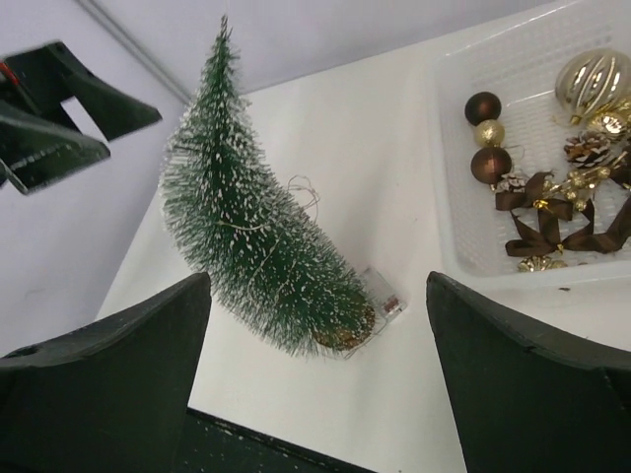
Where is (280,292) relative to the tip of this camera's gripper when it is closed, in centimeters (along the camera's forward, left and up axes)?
(14.4, 2.9, -2.3)

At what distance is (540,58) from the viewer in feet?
1.620

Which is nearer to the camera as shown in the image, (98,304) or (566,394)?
(566,394)

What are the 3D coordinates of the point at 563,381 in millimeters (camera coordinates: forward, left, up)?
(65, -42, -24)

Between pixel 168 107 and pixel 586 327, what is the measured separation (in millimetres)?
1045

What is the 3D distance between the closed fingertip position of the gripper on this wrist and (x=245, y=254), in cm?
11.6

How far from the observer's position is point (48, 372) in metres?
0.062

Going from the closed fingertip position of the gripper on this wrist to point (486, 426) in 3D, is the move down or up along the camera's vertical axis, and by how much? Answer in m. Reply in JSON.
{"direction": "down", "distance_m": 0.030}

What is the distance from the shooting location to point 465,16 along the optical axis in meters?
0.667

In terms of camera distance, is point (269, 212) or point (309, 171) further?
point (309, 171)

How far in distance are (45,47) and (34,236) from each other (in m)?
0.575

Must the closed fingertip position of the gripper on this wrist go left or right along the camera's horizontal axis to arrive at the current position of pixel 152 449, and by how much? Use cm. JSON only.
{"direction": "left", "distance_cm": 4.2}

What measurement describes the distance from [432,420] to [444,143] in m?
0.310

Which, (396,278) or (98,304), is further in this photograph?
(98,304)

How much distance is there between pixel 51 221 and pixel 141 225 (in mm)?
179

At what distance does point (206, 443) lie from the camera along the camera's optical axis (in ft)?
1.772

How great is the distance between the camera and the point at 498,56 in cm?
50.1

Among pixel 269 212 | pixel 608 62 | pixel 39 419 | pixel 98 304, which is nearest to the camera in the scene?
pixel 39 419

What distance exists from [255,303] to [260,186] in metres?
0.102

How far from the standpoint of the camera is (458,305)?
11.4 cm

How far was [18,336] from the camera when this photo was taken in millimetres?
765

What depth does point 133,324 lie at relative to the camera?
0.094 meters

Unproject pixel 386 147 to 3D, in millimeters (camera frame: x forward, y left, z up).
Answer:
(627, -109, 149)

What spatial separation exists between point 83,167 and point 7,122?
0.185 ft

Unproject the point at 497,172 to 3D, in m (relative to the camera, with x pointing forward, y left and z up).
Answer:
(0.464, -0.214, 0.080)

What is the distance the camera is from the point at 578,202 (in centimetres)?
41.2

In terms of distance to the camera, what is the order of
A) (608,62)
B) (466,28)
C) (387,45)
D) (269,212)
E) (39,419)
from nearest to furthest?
(39,419), (269,212), (608,62), (466,28), (387,45)
